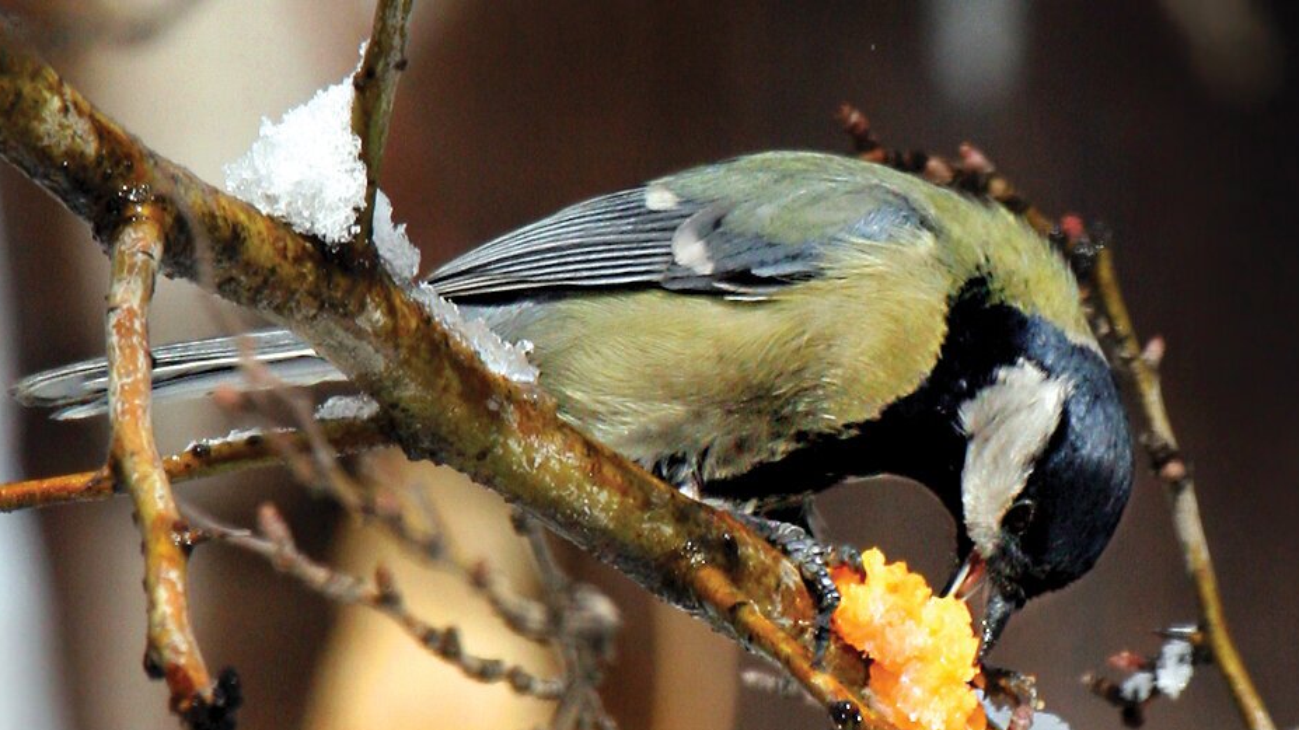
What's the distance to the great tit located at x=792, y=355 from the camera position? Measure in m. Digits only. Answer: 0.313
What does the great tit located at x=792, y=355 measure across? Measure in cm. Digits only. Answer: 4.7
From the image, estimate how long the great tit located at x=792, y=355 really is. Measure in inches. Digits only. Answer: 5.6
